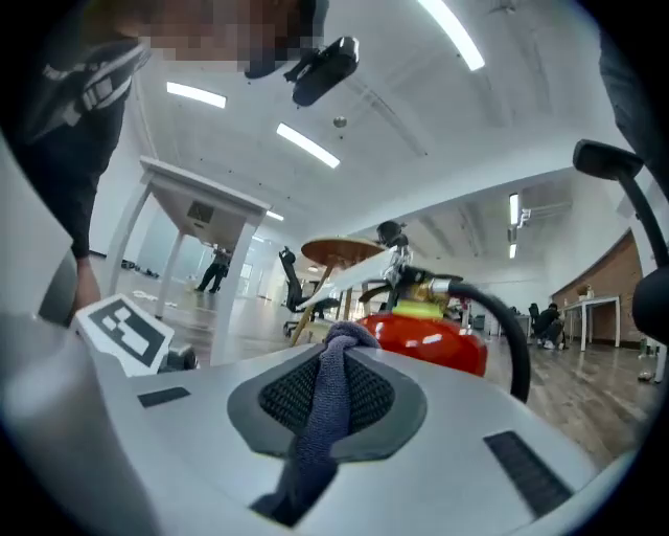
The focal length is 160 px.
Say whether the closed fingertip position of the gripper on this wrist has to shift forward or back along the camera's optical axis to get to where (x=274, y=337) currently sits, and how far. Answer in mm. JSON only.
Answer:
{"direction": "forward", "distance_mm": 1307}

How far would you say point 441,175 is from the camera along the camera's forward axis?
2094 millimetres

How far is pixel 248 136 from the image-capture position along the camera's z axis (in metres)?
2.847

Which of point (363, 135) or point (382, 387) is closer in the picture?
point (382, 387)

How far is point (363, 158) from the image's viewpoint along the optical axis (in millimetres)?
3078

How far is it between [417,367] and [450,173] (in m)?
3.072

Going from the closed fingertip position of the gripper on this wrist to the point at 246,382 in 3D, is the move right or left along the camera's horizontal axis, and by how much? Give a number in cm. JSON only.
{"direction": "left", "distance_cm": 2.9}

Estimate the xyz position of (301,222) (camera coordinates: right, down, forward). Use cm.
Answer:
(-122.8, -174.7, 613.9)

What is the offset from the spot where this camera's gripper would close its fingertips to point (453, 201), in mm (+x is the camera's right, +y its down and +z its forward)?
(1815, -1016, 1812)

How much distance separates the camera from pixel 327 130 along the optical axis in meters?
2.574

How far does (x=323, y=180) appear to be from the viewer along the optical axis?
157.45 inches

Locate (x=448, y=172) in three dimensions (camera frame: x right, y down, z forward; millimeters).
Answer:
(1895, -1521, 1986)

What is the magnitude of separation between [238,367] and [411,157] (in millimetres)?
3893

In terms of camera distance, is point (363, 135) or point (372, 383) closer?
point (372, 383)

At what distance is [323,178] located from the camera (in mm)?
3923

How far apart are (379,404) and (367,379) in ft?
0.047

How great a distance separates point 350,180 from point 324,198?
116.7cm

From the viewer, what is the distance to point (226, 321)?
52.1 cm

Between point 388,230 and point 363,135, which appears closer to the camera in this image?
point 388,230

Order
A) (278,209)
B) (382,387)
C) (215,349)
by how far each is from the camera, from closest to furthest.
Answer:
1. (382,387)
2. (215,349)
3. (278,209)

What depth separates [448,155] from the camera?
79.40 inches

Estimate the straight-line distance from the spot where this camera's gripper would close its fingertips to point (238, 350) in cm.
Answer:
110.5

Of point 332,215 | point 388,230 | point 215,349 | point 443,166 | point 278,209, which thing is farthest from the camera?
point 278,209

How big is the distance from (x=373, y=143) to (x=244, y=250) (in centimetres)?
340.1

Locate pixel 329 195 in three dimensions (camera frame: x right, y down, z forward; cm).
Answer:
(-7.1, -213.0, 450.7)

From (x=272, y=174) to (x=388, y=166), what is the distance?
318.3 cm

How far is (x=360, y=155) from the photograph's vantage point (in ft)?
9.917
